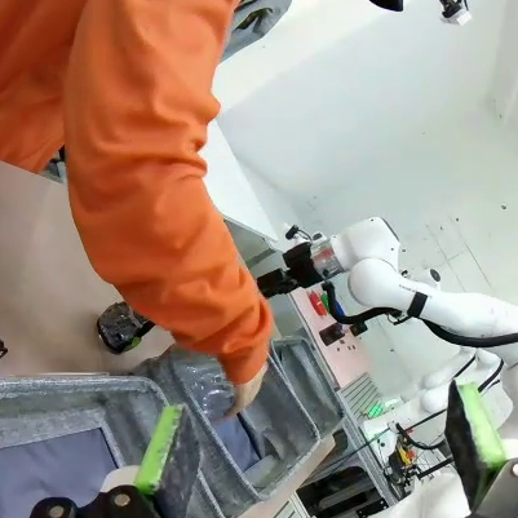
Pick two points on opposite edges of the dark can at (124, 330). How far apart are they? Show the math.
Physical span ≈ 6.0 cm
Opposite edges: (104, 310), (137, 343)
Span in the image = √((137 − 104)² + (343 − 310)²) = 47 px
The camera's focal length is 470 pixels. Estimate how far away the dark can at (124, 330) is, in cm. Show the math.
Depth = focal length × physical span ÷ span in the image = 470 × 6.0 ÷ 47 = 60.0 cm
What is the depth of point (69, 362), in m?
0.491
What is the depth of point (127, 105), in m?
0.355
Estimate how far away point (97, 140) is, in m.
0.354
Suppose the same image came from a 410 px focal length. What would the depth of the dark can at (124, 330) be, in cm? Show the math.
Depth = focal length × physical span ÷ span in the image = 410 × 6.0 ÷ 47 = 52.3 cm
